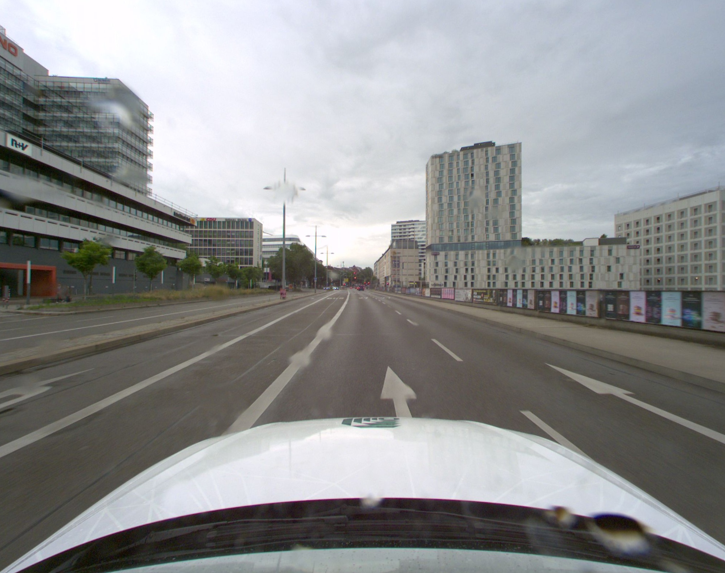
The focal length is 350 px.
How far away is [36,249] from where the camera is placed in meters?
45.0

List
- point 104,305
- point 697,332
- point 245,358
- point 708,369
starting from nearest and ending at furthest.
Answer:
point 708,369
point 245,358
point 697,332
point 104,305

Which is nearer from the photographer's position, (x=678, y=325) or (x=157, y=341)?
(x=678, y=325)

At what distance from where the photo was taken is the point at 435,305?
25369 millimetres

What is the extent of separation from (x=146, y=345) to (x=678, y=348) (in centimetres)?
1250

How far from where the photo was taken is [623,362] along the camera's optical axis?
6727 mm

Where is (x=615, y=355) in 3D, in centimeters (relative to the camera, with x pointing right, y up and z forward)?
(517, -138, 716)

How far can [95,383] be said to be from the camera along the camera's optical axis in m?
5.88

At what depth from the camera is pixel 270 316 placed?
1865 centimetres

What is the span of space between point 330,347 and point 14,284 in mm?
52309

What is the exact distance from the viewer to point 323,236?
7660 cm

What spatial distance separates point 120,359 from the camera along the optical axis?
775 centimetres

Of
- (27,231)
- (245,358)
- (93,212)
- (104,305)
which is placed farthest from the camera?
(93,212)

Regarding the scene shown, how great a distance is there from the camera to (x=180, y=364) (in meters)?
7.15

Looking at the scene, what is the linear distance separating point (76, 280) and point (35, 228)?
10.6 m

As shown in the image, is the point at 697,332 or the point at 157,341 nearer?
the point at 697,332

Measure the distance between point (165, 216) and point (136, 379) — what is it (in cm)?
7794

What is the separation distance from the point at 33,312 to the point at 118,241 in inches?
1635

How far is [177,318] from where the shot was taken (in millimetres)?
16165

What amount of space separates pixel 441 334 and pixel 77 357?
9385 millimetres

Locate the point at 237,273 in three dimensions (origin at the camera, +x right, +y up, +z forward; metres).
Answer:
(-23.03, 2.29, 64.97)

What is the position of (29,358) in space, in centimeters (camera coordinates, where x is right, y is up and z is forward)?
(-668, -142, 716)

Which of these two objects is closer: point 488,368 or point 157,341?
point 488,368
